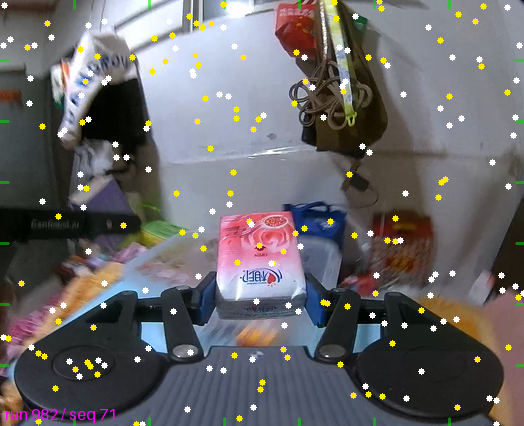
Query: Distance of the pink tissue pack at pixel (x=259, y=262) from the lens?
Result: 5.5 inches.
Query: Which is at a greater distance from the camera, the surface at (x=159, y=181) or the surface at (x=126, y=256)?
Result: The surface at (x=159, y=181).
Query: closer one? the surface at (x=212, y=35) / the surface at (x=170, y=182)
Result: The surface at (x=212, y=35).
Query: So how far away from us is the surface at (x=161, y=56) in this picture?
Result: 41.9 inches.
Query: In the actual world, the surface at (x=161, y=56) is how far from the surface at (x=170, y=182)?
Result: 27.5 inches.
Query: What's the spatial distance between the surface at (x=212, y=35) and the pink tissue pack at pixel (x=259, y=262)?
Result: 48.0 inches.
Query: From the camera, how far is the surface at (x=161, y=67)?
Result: 42.6 inches.
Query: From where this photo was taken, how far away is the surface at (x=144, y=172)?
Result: 50.1 inches.
